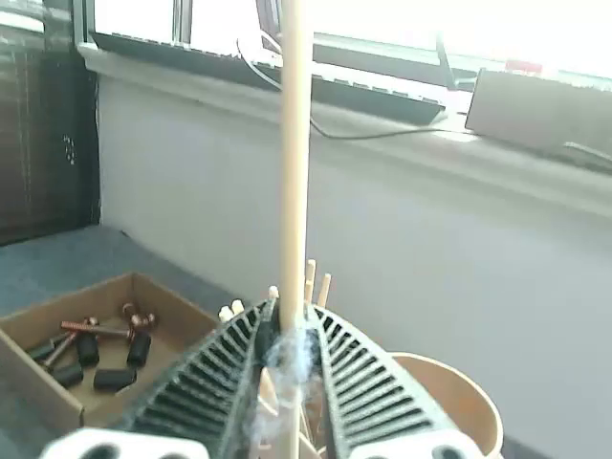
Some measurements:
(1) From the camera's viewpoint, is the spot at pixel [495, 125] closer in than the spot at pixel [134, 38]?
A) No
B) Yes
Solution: B
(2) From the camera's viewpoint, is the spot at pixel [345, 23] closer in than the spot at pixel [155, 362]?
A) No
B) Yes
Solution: A
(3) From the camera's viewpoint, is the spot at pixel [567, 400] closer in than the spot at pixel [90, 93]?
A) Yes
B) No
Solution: A
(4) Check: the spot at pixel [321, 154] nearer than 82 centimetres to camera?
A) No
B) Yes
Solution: B
